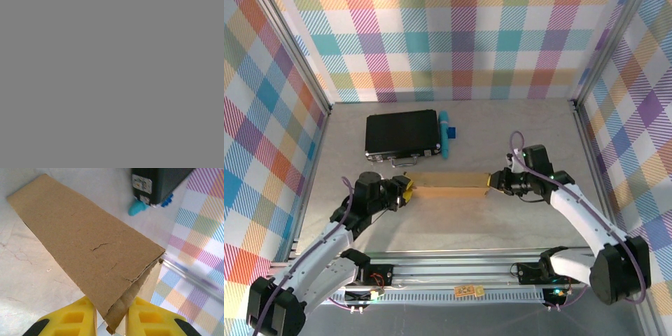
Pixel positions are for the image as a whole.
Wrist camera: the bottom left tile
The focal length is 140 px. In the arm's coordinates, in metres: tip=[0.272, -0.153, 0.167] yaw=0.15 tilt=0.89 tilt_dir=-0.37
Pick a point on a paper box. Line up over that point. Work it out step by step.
Paper box: pixel (87, 241)
Going straight down, the gripper lands at: (17, 217)
Error right in the picture ≈ 0.013 m
Error up in the picture ≈ 0.027 m, ignoring height (the point only appears below the landing spot because of the viewpoint)
Picture right, in the arm's axes = (cos(yaw), sin(yaw)) = (cos(0.15), sin(0.15)) = (0.989, 0.149)
Picture up, in the arm's axes = (-sin(yaw), cos(yaw)) = (-0.149, 0.989)
Move = error right · picture right + error up · picture up = 0.013 · (0.989, 0.149) + 0.027 · (-0.149, 0.989) = (0.009, 0.029) m
New position = tip + move = (0.272, -0.153) + (0.009, 0.029) = (0.281, -0.124) m
Length of the move = √(0.009² + 0.029²) = 0.030 m
Lined up to begin with (within 0.02 m)? 0.030 ≥ 0.02, so no
